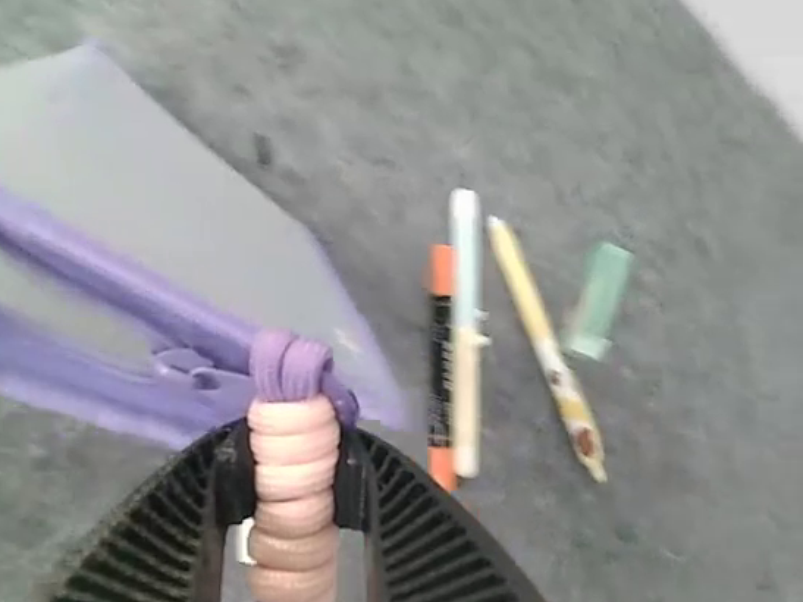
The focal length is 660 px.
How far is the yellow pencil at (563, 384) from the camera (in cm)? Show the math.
Physical span ≈ 14.4 cm
Edges: (496, 217), (602, 481)
Apparent span = √((602 - 496)² + (481 - 217)²) = 284 px
Depth = focal length × physical span / apparent span = 660 × 14.4 / 284 = 33.5 cm
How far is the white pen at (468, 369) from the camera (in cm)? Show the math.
Physical span ≈ 14.2 cm
Edges: (467, 190), (470, 476)
Apparent span = √((470 - 467)² + (476 - 190)²) = 286 px
Depth = focal length × physical span / apparent span = 660 × 14.2 / 286 = 32.8 cm
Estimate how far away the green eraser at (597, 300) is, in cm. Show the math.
Physical span ≈ 1.9 cm
Edges: (582, 295), (617, 306)
Apparent span = √((617 - 582)² + (306 - 295)²) = 37 px
Depth = focal length × physical span / apparent span = 660 × 1.9 / 37 = 33.9 cm
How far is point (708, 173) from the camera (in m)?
0.367
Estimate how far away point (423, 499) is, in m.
0.109
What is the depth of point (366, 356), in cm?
31.9
